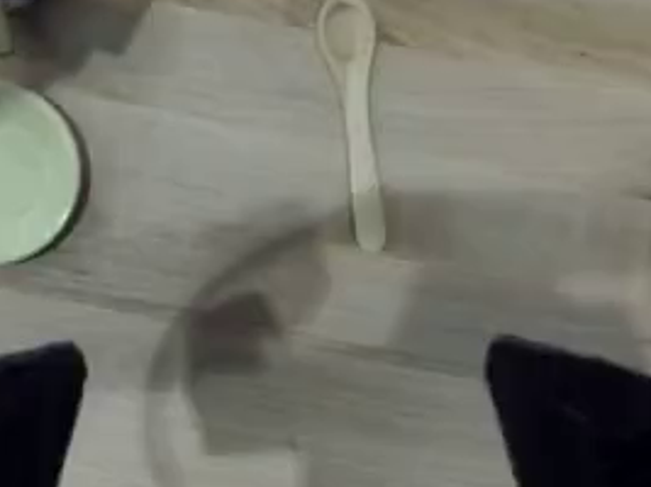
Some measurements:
depth at the spot at [437, 222] (cm):
39.4
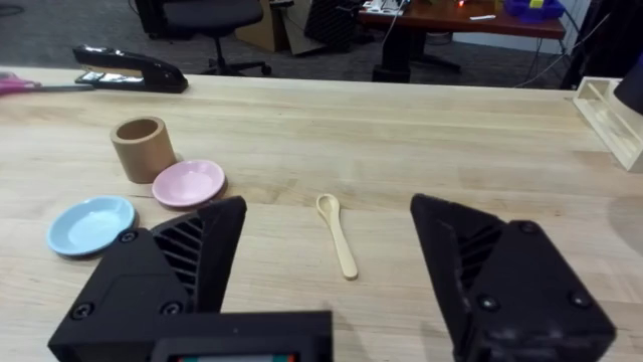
depth at the spot at [53, 18] (cm):
356.6
